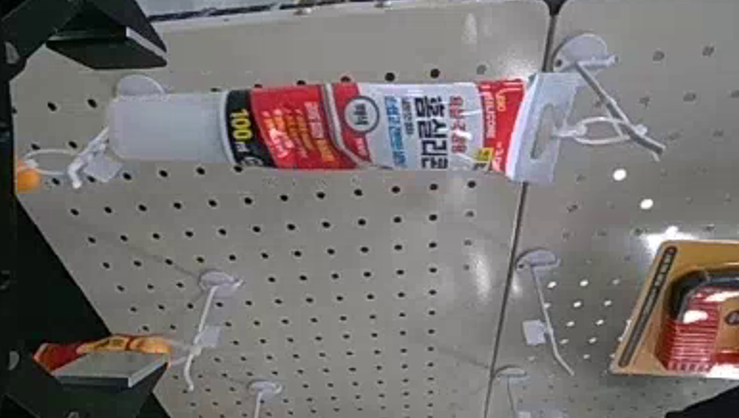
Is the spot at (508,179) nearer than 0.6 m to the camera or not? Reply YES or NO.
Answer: YES
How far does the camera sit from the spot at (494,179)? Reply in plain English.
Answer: Estimated at 0.316 m.
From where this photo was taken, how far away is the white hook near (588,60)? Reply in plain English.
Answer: Depth: 0.260 m.
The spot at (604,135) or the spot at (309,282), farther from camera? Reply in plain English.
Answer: The farther one is the spot at (309,282).
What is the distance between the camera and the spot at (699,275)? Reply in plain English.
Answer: It's 0.272 m away.
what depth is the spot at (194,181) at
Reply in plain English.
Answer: It's roughly 0.314 m from the lens.
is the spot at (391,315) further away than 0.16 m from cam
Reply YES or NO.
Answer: YES
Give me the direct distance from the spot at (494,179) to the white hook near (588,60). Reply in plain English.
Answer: My estimate is 0.099 m.
